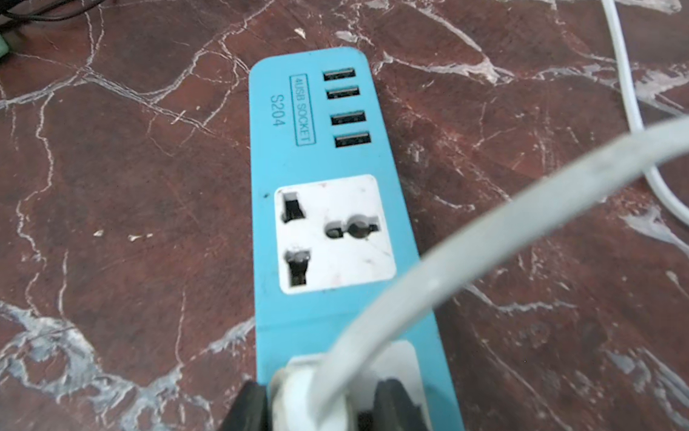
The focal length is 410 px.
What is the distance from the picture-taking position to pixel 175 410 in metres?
0.13

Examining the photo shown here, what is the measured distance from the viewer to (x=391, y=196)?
13.3 centimetres

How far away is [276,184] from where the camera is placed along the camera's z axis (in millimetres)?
136

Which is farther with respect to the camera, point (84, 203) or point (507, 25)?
point (507, 25)

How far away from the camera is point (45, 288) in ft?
0.50

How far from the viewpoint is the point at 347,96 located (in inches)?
6.14

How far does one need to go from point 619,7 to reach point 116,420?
28.8cm

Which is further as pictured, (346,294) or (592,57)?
(592,57)

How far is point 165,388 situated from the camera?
0.14 metres

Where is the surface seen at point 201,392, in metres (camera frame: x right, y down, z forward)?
(-0.047, 0.053, 0.137)

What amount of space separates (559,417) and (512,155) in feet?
0.30

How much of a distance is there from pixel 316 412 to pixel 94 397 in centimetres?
9.4

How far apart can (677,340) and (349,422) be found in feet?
0.39

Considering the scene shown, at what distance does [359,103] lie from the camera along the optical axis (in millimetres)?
151

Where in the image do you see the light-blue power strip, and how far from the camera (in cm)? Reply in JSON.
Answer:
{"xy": [332, 161], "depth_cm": 14.0}

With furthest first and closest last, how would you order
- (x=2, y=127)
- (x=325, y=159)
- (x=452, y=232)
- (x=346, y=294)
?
(x=2, y=127) → (x=452, y=232) → (x=325, y=159) → (x=346, y=294)

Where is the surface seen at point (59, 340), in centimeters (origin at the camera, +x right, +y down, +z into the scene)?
(-10.1, 4.1, 14.4)

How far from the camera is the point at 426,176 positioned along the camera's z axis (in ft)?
0.56
